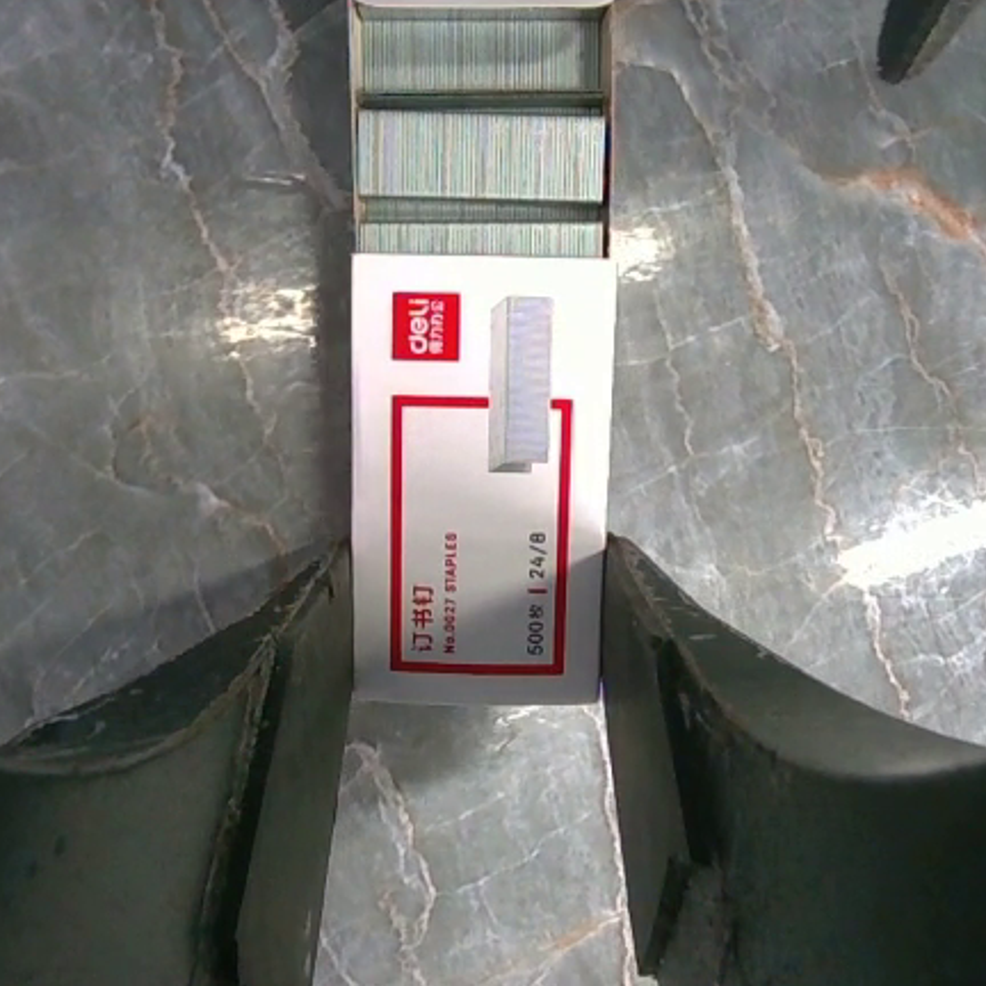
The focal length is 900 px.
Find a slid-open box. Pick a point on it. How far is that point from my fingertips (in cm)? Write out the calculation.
Where the fingertips would meet: pixel (474, 564), depth: about 14.9 cm
Slid-open box: pixel (482, 62), depth: about 12.9 cm
Forward = object depth - fingertip depth = 12.9 - 14.9 = -2.0 cm
Right of the fingertips: about 0.1 cm
Down from the fingertips: about -7.5 cm
Total distance = sqrt(forward^2 + right^2 + down^2) = sqrt((-2.0)^2 + 0.1^2 + (-7.5)^2) = 7.8 cm
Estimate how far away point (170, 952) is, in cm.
6.8
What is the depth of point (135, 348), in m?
0.142
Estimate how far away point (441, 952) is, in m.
0.161
